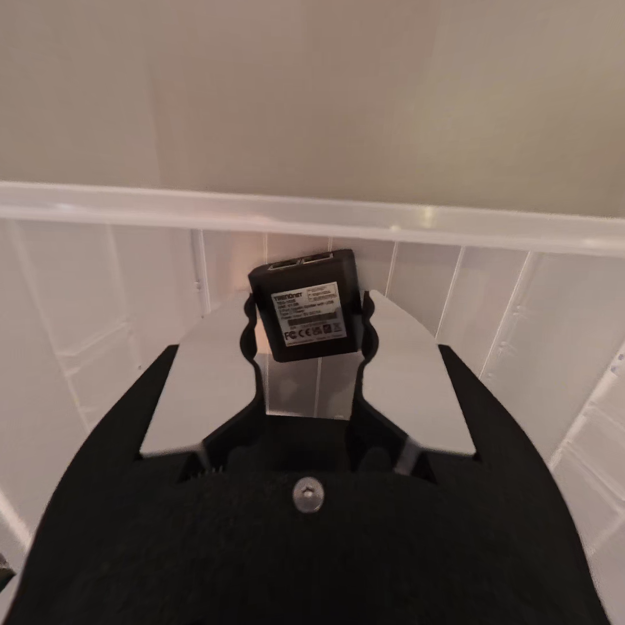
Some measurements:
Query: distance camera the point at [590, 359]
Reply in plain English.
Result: 162 millimeters, roughly.
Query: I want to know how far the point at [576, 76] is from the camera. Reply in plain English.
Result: Around 108 millimeters.
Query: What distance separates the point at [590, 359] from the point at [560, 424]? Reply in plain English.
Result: Just about 54 millimeters.
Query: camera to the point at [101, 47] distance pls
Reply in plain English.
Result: Approximately 112 millimeters.
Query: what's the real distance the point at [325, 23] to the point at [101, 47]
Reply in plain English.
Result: Roughly 95 millimeters in a straight line.
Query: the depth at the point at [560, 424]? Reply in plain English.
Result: Somewhere near 184 millimeters.
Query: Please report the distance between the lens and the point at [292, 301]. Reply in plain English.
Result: Somewhere near 128 millimeters.
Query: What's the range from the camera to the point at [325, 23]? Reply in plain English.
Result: Close to 106 millimeters.
